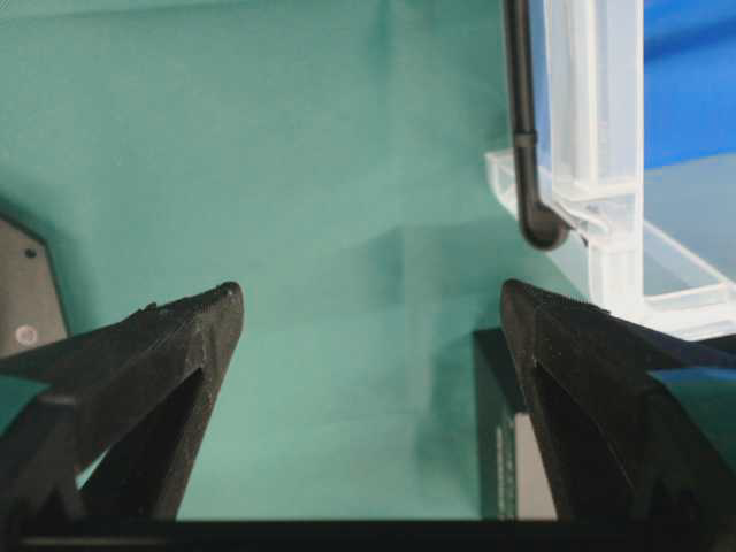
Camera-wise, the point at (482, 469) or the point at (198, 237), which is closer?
The point at (198, 237).
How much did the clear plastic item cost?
Can't tell from the photo
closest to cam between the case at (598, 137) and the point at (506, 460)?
The case.
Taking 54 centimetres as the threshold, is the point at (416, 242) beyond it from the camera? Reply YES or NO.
NO.
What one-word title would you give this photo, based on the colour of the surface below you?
Green
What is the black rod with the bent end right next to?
The clear plastic item
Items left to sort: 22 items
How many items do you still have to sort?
I still have 22 items left to sort.
